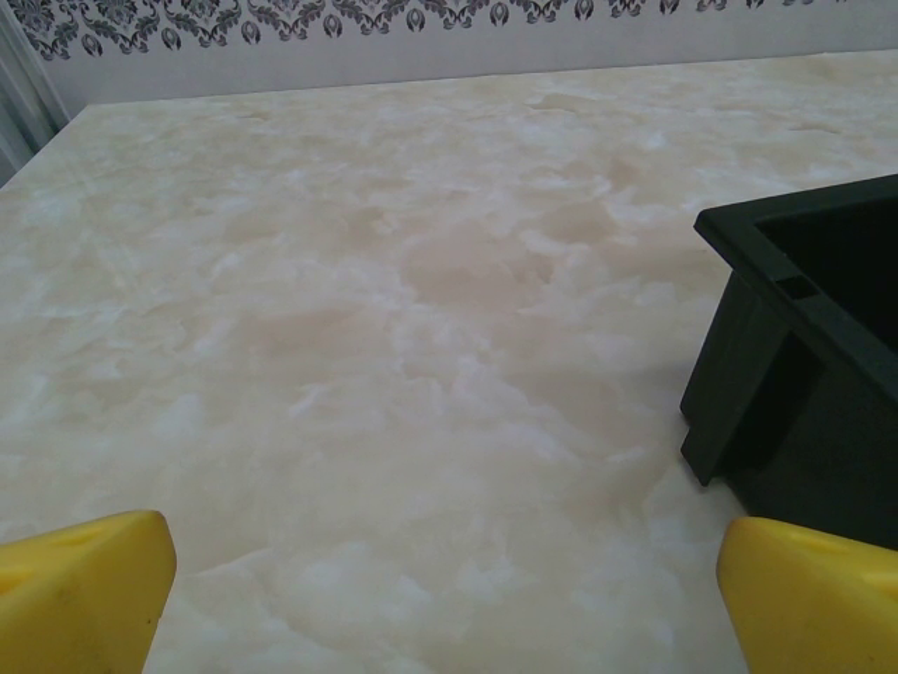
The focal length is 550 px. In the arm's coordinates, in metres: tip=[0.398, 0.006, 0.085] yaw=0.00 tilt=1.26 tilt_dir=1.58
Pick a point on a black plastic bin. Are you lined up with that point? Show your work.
Black plastic bin: pixel (790, 403)
Spot straight below the gripper: (453, 672)
Offset right in the image ~ 0.085 m
Offset up in the image ~ 0.044 m
Image right, in the arm's axes = (cos(yaw), sin(yaw)) = (cos(0.00), sin(0.00)) = (1.000, 0.000)
Image up, in the arm's axes = (-sin(yaw), cos(yaw)) = (0.000, 1.000)
Move = offset right * image right + offset up * image up = 0.085 * (1.000, 0.000) + 0.044 * (0.000, 1.000) = (0.085, 0.044) m
Goal = tip + move = (0.398, 0.006) + (0.085, 0.044) = (0.483, 0.050) m
Distance to move = sqrt(0.085**2 + 0.044**2) = 0.096 m
Lined up (within 0.02 m)? 0.096 >= 0.02, so no
